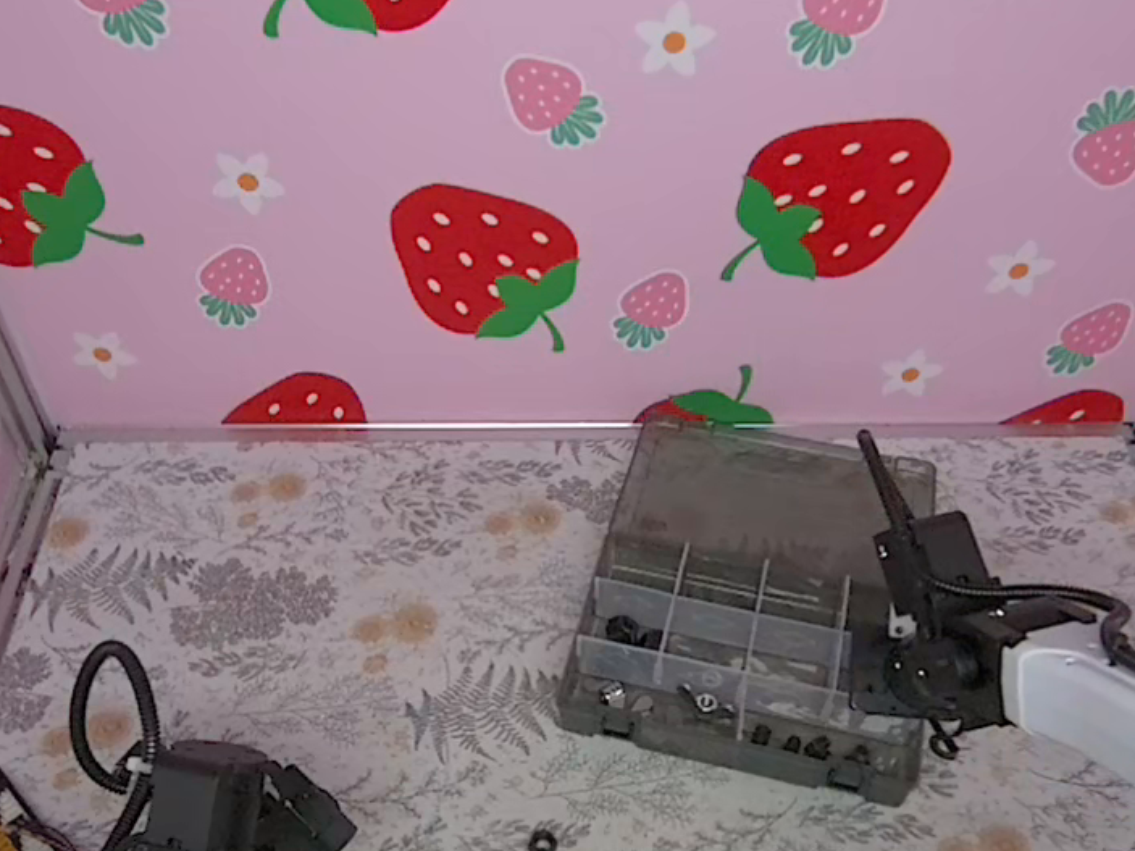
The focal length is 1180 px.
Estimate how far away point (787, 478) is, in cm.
120.5
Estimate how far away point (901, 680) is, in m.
0.83
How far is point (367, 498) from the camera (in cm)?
118.0
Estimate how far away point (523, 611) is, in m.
1.10
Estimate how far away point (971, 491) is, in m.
1.19
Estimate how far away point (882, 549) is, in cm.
80.2
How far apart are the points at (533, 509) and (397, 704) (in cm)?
25.8
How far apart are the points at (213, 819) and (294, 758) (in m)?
0.34
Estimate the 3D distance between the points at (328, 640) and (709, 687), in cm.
34.5
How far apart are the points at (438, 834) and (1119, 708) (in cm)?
53.8
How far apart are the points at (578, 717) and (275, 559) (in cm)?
34.2
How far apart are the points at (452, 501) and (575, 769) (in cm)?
32.1
